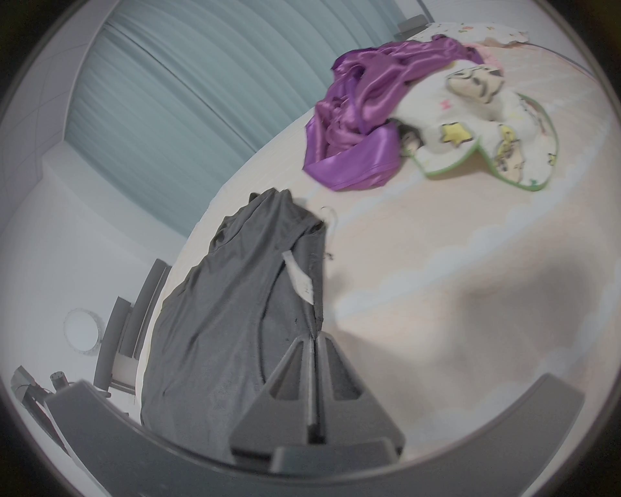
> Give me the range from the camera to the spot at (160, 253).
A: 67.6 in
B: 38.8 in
A: 67.6 in
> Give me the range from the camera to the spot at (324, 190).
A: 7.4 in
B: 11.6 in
A: 7.4 in
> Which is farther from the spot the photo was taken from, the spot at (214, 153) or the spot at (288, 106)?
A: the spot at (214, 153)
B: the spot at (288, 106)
A: the spot at (214, 153)
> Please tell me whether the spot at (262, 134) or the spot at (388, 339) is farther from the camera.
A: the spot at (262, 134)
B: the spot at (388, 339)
A: the spot at (262, 134)
